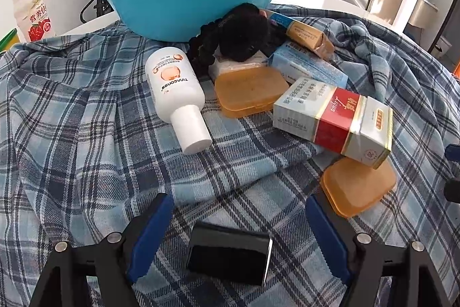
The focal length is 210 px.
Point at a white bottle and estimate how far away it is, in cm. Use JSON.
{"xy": [176, 91], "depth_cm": 13.6}
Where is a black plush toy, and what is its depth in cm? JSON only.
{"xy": [240, 34], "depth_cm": 15.9}
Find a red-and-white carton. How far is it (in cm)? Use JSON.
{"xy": [335, 122], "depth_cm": 12.6}
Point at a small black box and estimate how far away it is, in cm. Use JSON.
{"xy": [228, 253], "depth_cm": 10.5}
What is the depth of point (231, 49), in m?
0.167
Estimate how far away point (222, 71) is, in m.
0.174
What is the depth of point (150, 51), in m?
0.213
